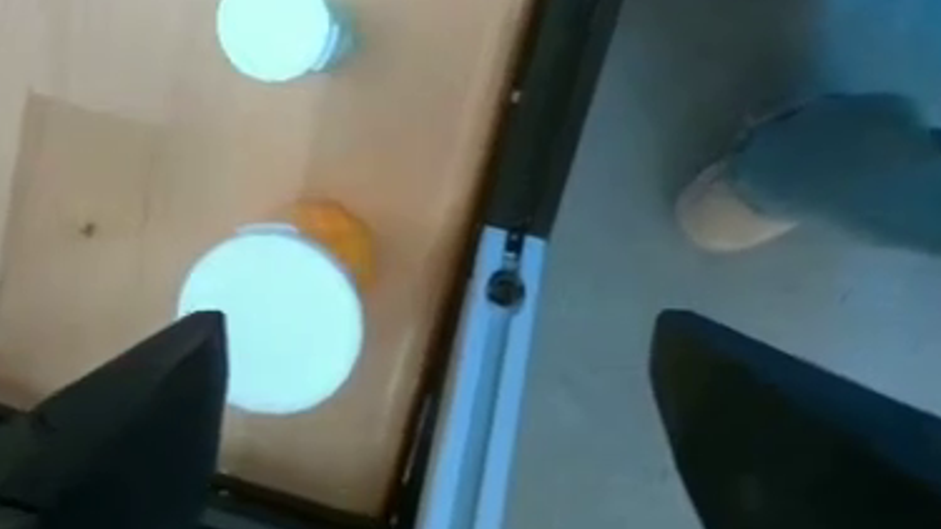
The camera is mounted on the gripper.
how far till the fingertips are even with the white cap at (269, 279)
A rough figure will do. 8 centimetres
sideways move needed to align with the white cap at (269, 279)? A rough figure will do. 3 centimetres left
